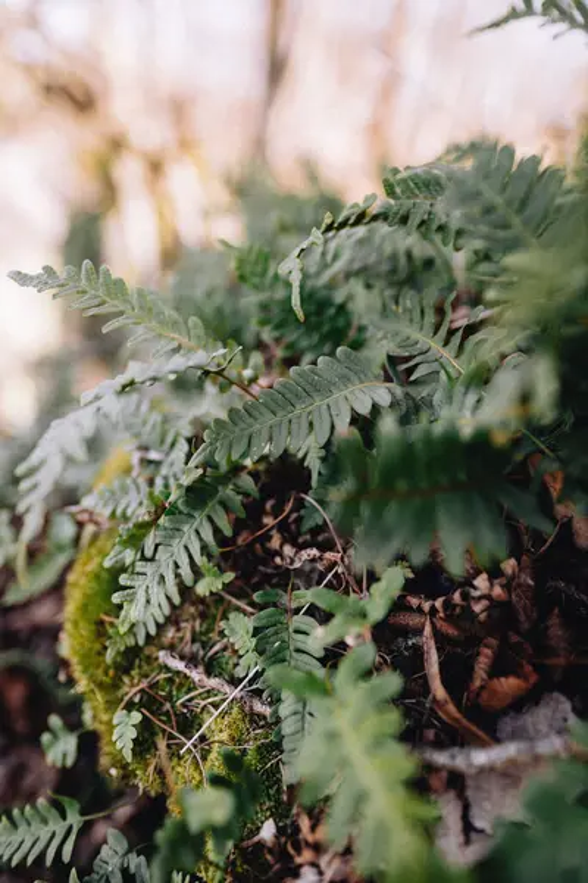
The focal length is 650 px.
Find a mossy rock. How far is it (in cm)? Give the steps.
Position in the image: (169, 693)
Opposite edges: (66, 582), (260, 820)
Size in pixels = sqrt((260 - 66)^2 + (820 - 582)^2) = 307 px
Physical size ≈ 17.8 cm
Depth = focal length * physical size / size in pixels = 650 * 17.8 / 307 = 37.7 cm
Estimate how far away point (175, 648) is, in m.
0.37
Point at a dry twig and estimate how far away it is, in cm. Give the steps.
Position in the image: (213, 683)
Opposite edges: (159, 654), (268, 713)
Size in pixels = sqrt((268 - 159)^2 + (713 - 654)^2) = 124 px
Physical size ≈ 6.4 cm
Depth = focal length * physical size / size in pixels = 650 * 6.4 / 124 = 33.5 cm
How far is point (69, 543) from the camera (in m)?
0.52
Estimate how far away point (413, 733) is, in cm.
28.0
